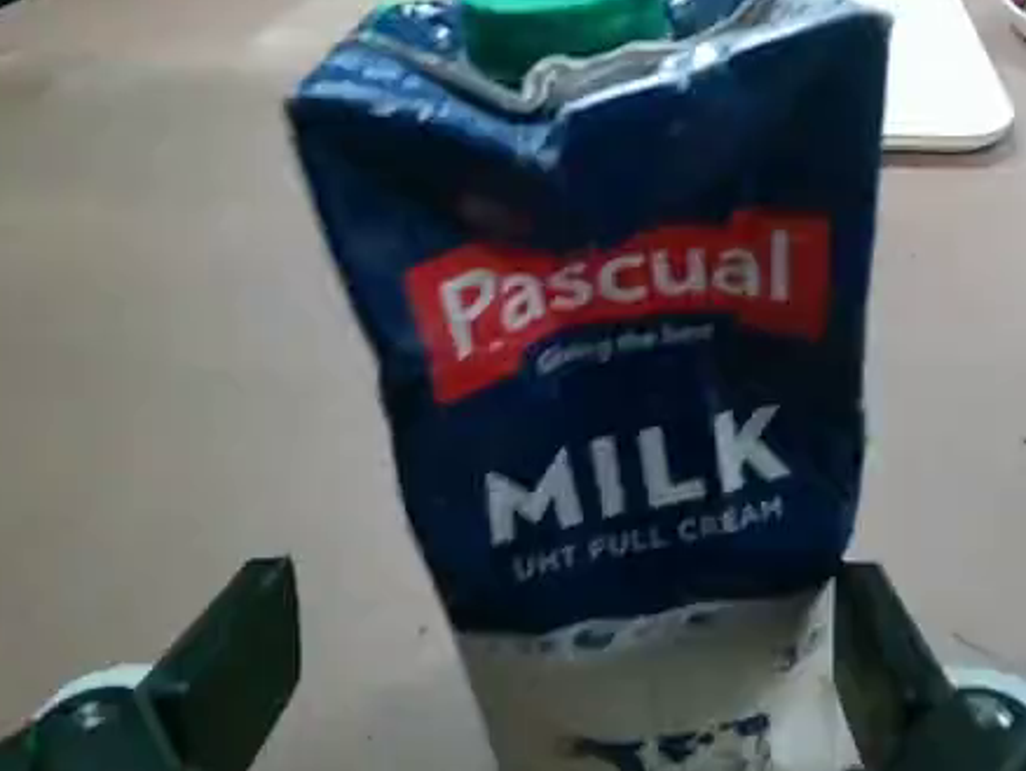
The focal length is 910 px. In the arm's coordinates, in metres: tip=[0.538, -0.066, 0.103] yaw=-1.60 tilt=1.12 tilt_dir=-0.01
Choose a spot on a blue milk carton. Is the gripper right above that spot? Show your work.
Blue milk carton: at (624, 369)
Spot straight below the gripper: (574, 569)
Error right in the image ≈ 0.011 m
Error up in the image ≈ -0.013 m (measured in the arm's xy plane; from this camera angle, the point appears above the landing spot)
Image right, in the arm's axes = (cos(yaw), sin(yaw)) = (cos(-1.60), sin(-1.60)) = (-0.029, -1.000)
Image up, in the arm's axes = (-sin(yaw), cos(yaw)) = (1.000, -0.029)
Move = error right * image right + error up * image up = 0.011 * (-0.029, -1.000) + (-0.013) * (1.000, -0.029) = (-0.013, -0.011) m
New position = tip + move = (0.538, -0.066) + (-0.013, -0.011) = (0.525, -0.077) m
Length of the move = sqrt((-0.013)^2 + (-0.011)^2) = 0.017 m
Lined up (within 0.02 m)? 0.017 < 0.02, so yes
